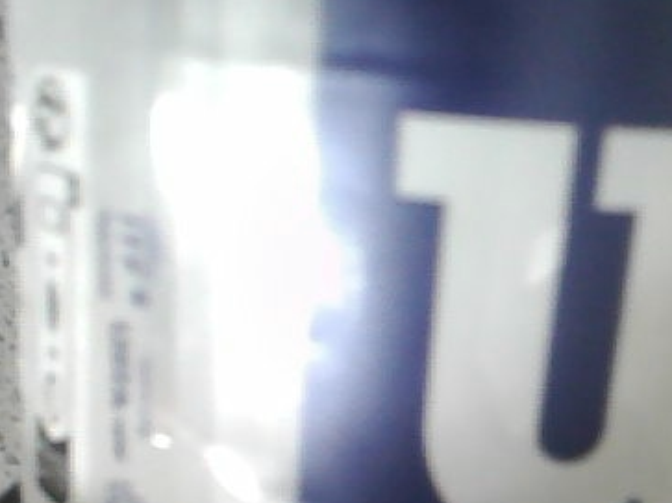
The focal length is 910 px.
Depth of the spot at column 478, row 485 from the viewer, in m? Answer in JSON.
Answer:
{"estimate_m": 0.066}
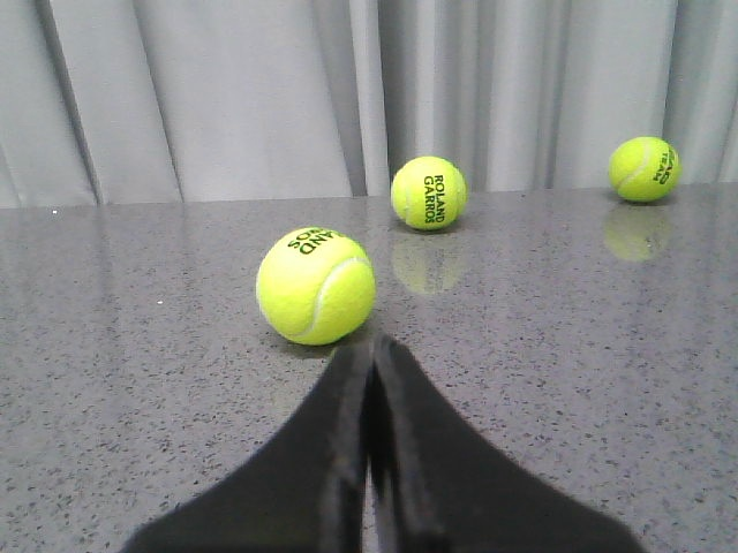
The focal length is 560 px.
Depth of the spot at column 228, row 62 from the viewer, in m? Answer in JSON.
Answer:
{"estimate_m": 0.610}
